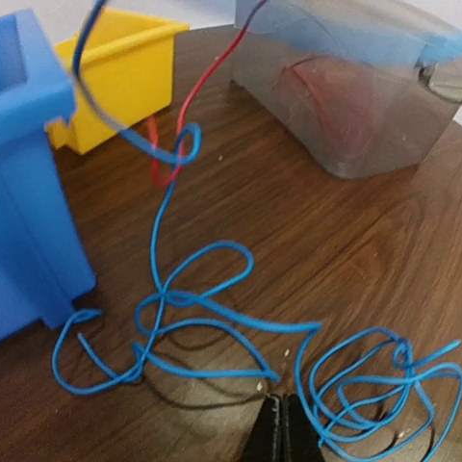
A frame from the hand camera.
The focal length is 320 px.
**To keep a napkin apart from the blue bin located at x=25, y=264, which side of the photo, right or left, should it be placed on?**
right

**Gust hitting the blue bin located at x=25, y=264 on its centre-facing side: would it move left or right in the photo?**
left

